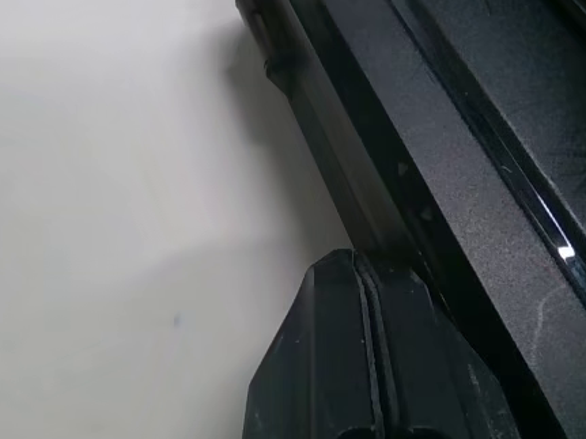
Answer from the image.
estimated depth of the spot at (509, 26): 10.8 cm.
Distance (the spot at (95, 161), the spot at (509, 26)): 9.3 cm.
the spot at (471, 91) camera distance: 9.6 cm.
